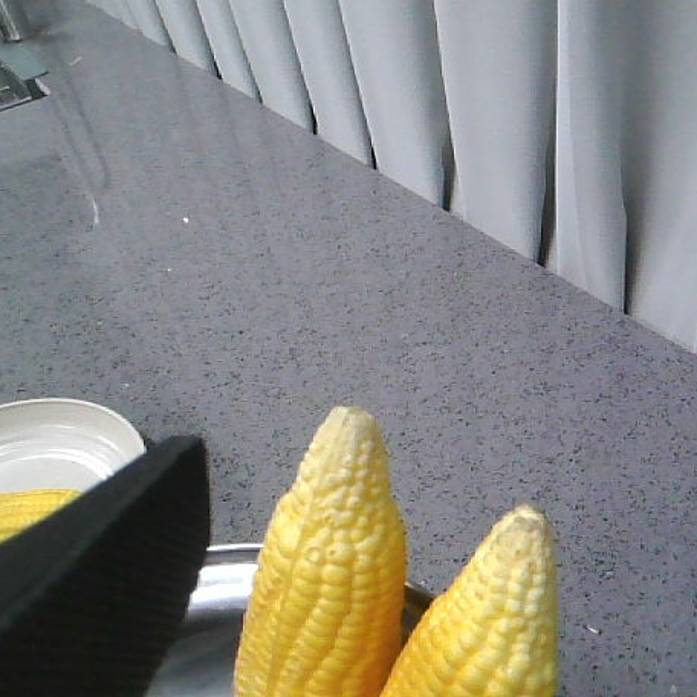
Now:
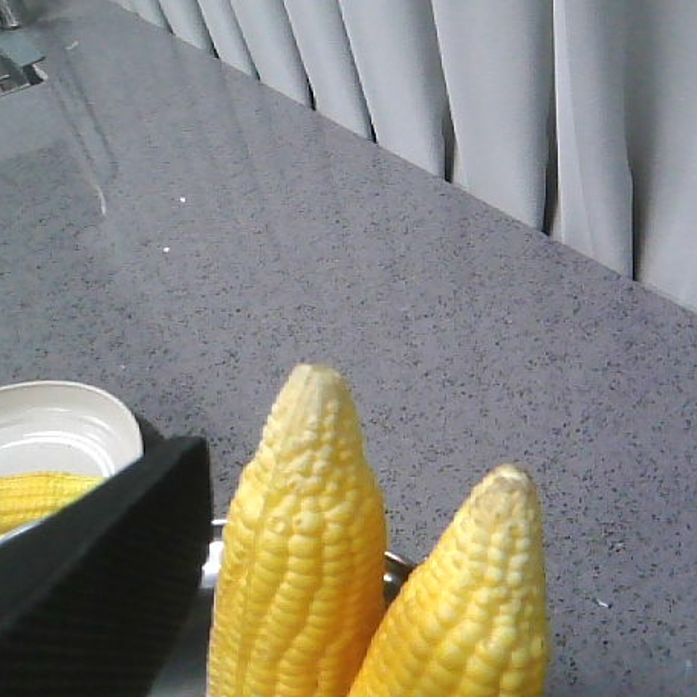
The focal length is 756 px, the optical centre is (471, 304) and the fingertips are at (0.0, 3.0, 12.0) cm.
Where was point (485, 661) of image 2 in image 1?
[502, 684]
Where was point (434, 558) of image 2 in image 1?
[457, 589]
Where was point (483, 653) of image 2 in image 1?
[501, 677]
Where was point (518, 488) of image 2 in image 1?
[537, 527]
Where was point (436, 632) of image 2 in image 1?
[459, 657]
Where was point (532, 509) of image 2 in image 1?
[548, 547]
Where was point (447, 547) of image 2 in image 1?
[469, 580]
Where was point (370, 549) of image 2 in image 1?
[394, 579]
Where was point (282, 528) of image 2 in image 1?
[316, 557]
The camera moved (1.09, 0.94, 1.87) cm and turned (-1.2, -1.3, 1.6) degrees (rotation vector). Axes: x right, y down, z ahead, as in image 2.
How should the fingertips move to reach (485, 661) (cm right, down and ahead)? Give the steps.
Same point in image 1: (502, 684)
Lens distortion: small
Corrected for the turn = (502, 684) rotated by (1.2, 1.3, -1.6) degrees = (529, 664)
Shift in x = 529 - 485 = 44 px
Pixels from centre = 529 - 471 = 58 px
Depth = (focal length × move right - pixels from centre × move ahead) / shift = (756 × 1.09 - 58 × 1.87) / 44 = (824.04 - 108.46) / 44 = 715.58 / 44 = 16.3 cm
Right of the camera = (x - centre x) × depth / focal length = (485 - 471) × 16.3 / 756 = 0.3 cm
Down from the camera = (y - centre y) × depth / focal length = (661 - 304) × 16.3 / 756 = 7.7 cm
From the fingertips = (right, down, depth) - fingertips = (0.3, 7.7, 16.3) - (0.0, 3.0, 12.0) = (0.3, 4.7, 4.3) cm
Between the fingers? no
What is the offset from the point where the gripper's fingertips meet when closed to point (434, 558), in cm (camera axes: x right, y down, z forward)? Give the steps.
Same point in image 1: (457, 589)
Lens distortion: small
Corrected for the turn = (457, 589) rotated by (1.2, 1.3, -1.6) degrees = (482, 571)
Shift in x = 482 - 434 = 48 px
Pixels from centre = 482 - 471 = 11 px
Depth = (focal length × move right - pixels from centre × move ahead) / shift = (756 × 1.09 - 11 × 1.87) / 48 = (824.04 - 20.57) / 48 = 803.47 / 48 = 16.7 cm
Right of the camera = (x - centre x) × depth / focal length = (434 - 471) × 16.7 / 756 = -0.8 cm
Down from the camera = (y - centre y) × depth / focal length = (558 - 304) × 16.7 / 756 = 5.6 cm
From the fingertips = (right, down, depth) - fingertips = (-0.8, 5.6, 16.7) - (0.0, 3.0, 12.0) = (-0.8, 2.6, 4.7) cm
Between the fingers? no
